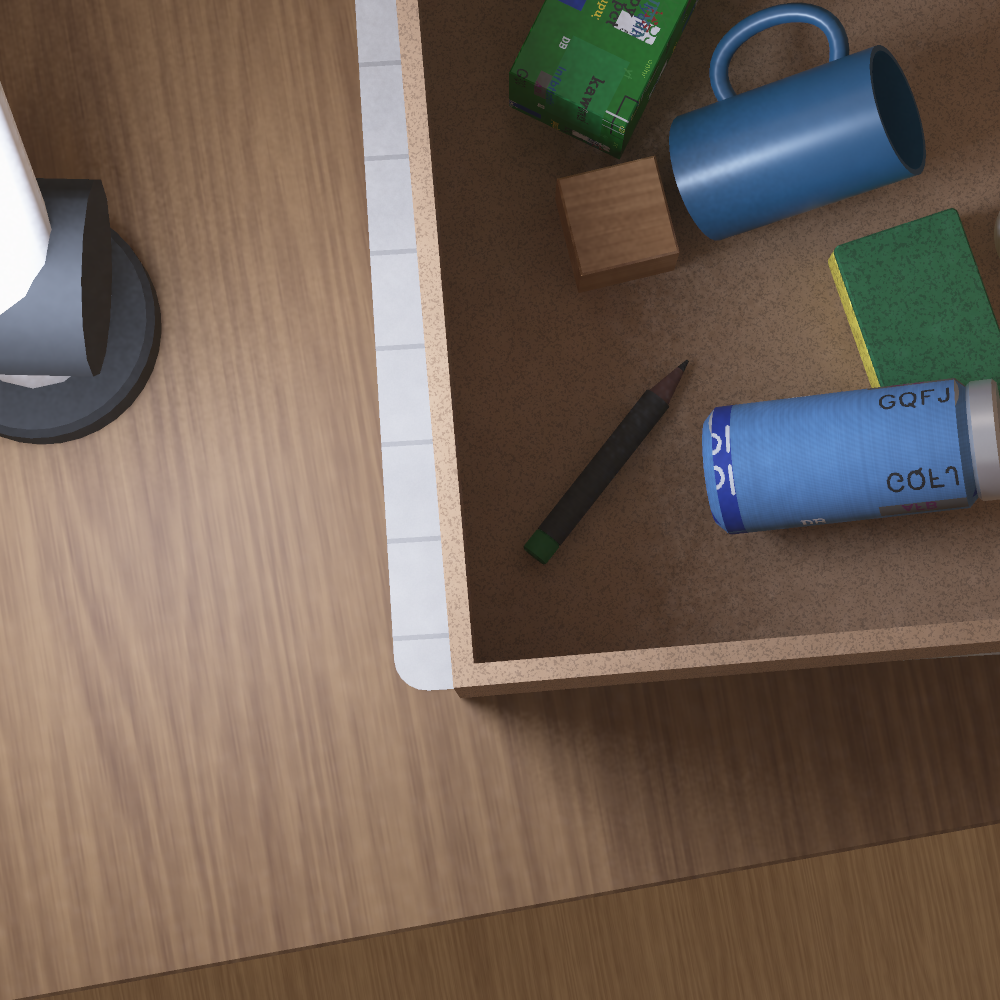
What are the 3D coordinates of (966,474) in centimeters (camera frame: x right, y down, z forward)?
(22.9, -1.3, 135.0)

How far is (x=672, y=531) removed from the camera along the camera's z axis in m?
1.443

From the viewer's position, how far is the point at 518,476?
4.743 feet

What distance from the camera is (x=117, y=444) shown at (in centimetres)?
145.2

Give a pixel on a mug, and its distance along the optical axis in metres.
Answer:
(795, 132), 1.370 metres

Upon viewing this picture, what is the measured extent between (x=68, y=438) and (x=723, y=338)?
13.74 inches

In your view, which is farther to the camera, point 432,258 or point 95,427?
point 95,427

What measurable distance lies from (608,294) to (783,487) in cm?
16.0

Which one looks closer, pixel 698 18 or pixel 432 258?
pixel 432 258

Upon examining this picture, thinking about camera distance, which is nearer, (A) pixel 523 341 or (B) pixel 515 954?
(A) pixel 523 341

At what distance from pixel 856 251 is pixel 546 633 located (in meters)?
0.256

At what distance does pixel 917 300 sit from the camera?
142.1 cm

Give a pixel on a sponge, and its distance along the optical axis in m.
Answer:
(918,303), 1.421 m

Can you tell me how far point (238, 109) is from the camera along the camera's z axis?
57.86 inches

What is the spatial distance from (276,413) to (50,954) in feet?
1.003

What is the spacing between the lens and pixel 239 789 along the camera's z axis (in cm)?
143.3

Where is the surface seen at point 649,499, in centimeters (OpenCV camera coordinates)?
(7.9, 0.0, 144.4)

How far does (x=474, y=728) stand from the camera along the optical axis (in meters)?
1.436

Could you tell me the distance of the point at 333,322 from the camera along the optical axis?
1.458m
